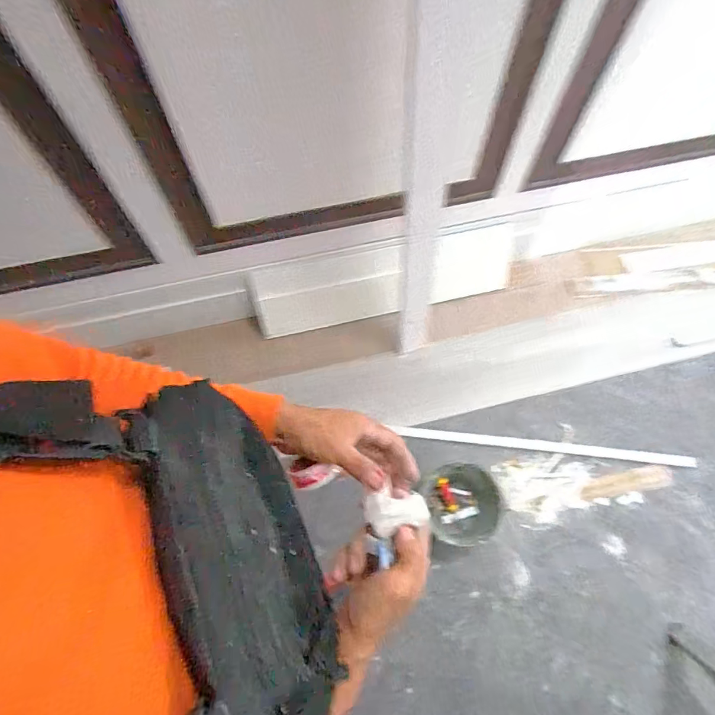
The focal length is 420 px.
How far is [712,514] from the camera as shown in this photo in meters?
1.335

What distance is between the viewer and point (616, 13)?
0.973m

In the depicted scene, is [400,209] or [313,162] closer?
[313,162]

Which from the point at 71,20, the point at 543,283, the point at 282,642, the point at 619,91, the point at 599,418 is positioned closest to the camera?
the point at 282,642

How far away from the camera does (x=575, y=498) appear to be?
137.3cm

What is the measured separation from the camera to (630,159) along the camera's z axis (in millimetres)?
1376

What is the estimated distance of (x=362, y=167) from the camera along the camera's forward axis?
1174 mm

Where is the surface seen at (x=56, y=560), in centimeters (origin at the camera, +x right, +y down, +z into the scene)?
(-16.1, 10.9, 22.7)

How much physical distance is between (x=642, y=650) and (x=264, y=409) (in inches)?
55.81

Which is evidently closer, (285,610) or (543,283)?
(285,610)

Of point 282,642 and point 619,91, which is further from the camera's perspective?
point 619,91

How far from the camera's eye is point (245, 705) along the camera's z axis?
0.738ft

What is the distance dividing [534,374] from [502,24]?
1076 millimetres

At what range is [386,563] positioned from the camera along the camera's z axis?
1.260 ft

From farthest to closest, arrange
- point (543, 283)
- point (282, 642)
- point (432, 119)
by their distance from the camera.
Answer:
point (543, 283) > point (432, 119) > point (282, 642)

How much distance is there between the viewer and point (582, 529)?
4.382ft

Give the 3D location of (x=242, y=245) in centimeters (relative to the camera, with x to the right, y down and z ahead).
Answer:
(-35.7, -34.8, 133.5)

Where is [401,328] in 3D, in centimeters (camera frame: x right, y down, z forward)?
(17.0, -11.1, 163.1)

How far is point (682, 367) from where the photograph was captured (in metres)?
1.548

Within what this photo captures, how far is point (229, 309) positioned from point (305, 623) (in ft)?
4.560

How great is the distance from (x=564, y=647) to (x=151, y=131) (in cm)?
172.9

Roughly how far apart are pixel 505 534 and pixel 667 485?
56.8 cm

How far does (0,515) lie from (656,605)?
1630 millimetres
